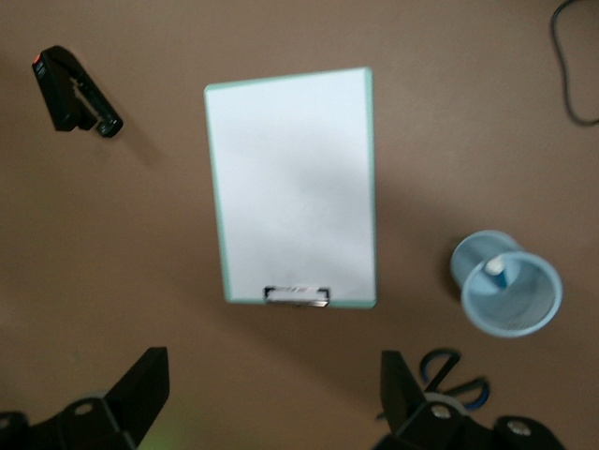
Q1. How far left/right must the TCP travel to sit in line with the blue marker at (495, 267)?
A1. 196 millimetres right.

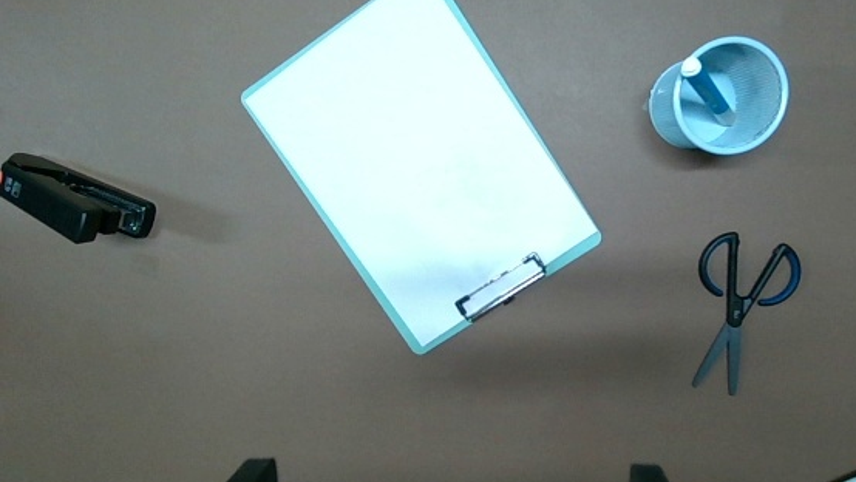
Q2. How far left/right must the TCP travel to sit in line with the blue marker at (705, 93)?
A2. 183 millimetres right.

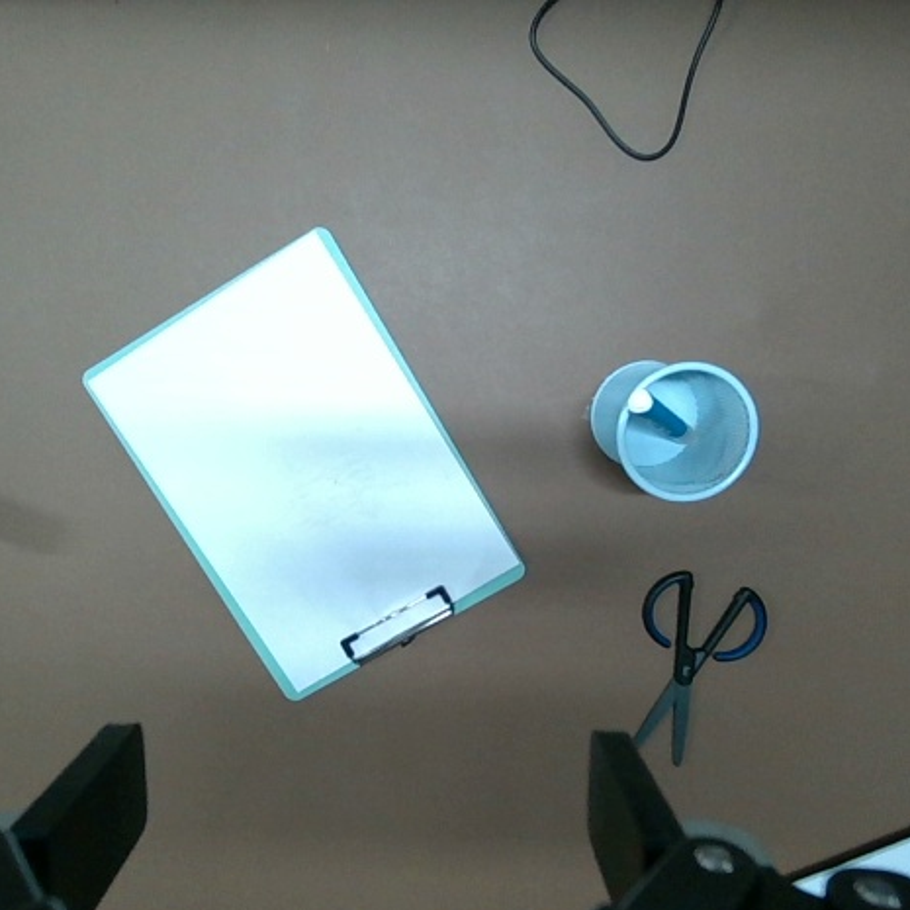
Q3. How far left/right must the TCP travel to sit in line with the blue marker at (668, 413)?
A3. 177 millimetres right.

